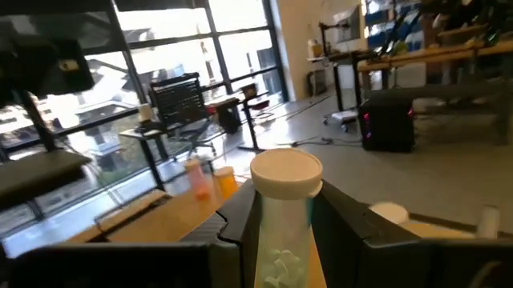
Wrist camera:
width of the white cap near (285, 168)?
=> That'd be about 23 millimeters.
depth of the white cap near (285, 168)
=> I'd say 90 millimeters.
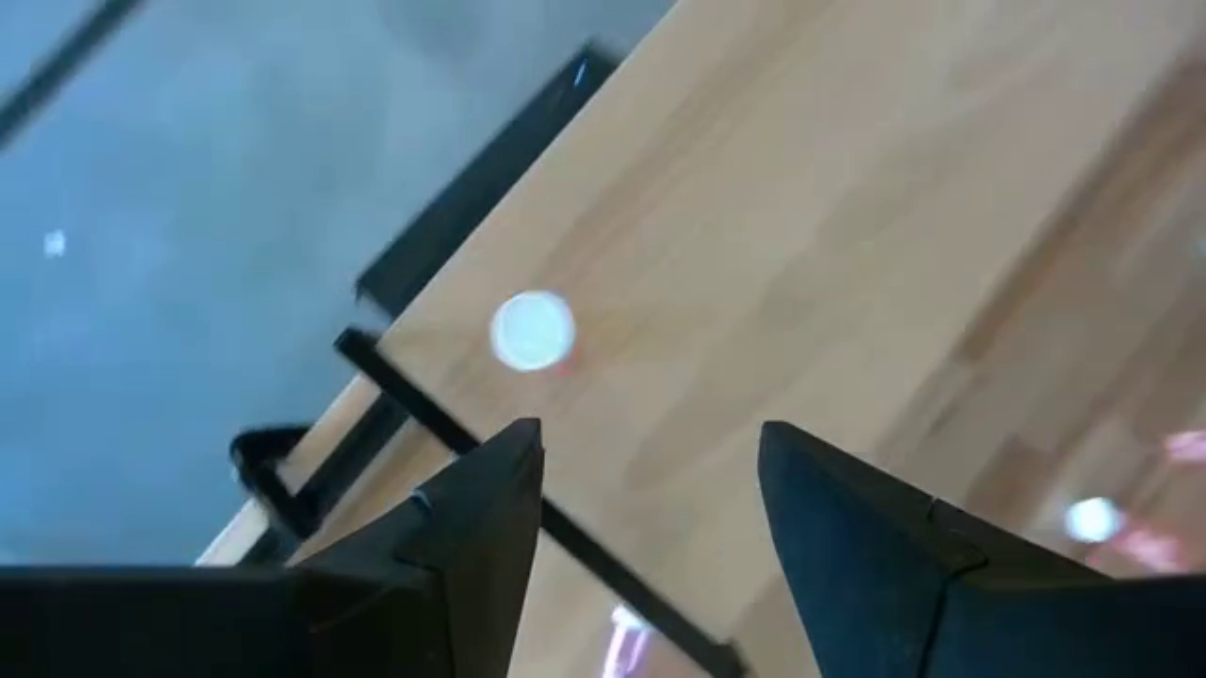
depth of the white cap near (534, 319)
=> I'd say 208 millimeters.
